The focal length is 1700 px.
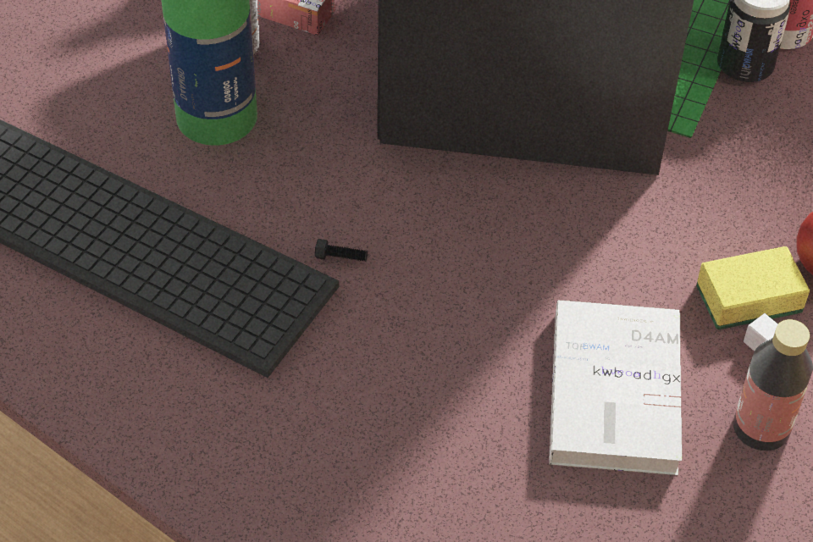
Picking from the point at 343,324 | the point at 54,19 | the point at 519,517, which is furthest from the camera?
the point at 54,19

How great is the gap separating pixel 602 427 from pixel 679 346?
12.3 centimetres

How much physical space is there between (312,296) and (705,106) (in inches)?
20.08

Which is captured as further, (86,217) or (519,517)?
(86,217)

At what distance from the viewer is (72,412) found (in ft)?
5.27

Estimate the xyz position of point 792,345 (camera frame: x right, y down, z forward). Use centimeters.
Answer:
(33.7, 6.5, 148.6)

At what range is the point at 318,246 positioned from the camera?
1714 mm

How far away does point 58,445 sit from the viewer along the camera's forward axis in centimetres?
159.1

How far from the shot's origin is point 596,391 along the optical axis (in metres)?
1.60

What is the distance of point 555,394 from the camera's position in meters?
1.60

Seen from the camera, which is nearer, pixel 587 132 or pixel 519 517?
pixel 519 517

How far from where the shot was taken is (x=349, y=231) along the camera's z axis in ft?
5.74

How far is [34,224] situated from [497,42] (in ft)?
1.65

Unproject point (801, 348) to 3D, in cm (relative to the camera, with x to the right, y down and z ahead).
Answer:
(34.6, 6.8, 149.0)

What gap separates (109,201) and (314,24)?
33.3 cm

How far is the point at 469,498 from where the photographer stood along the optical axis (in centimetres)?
155.4

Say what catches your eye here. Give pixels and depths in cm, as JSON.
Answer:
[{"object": "keyboard", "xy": [155, 254], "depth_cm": 170.5}, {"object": "book", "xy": [616, 388], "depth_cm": 160.3}]

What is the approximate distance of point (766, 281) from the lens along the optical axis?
5.491 ft
